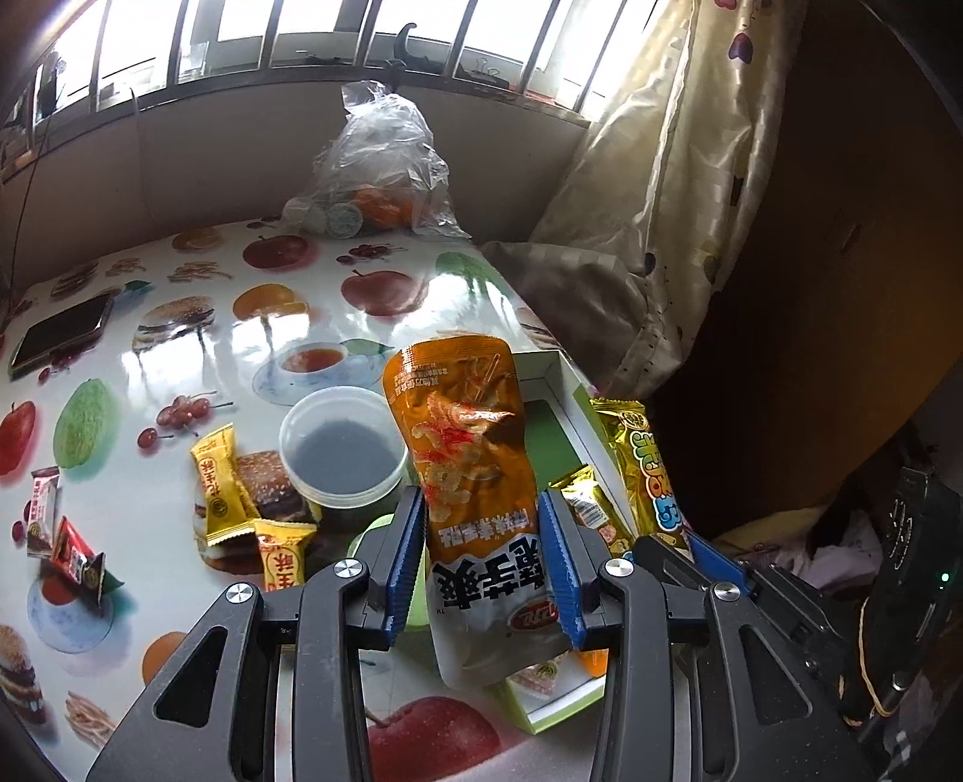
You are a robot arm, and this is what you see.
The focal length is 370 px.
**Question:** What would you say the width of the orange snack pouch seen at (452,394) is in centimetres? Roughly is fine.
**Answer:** 3 cm

